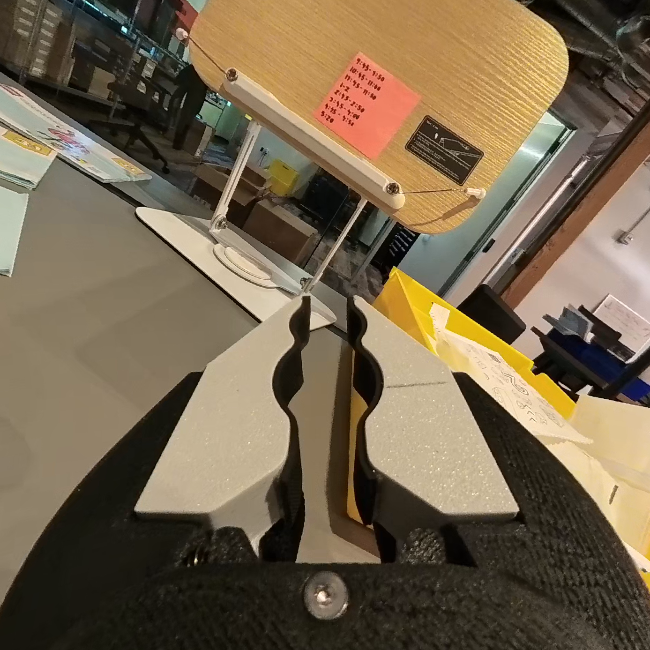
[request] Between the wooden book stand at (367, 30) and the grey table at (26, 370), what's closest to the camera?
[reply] The closer one is the grey table.
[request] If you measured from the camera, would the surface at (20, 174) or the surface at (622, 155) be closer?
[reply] The surface at (20, 174) is closest.
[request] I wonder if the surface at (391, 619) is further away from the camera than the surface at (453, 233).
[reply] nope
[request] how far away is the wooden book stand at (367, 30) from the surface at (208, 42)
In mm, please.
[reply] I'd say 159 mm.
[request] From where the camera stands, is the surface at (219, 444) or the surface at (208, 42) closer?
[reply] The surface at (219, 444) sits closer.
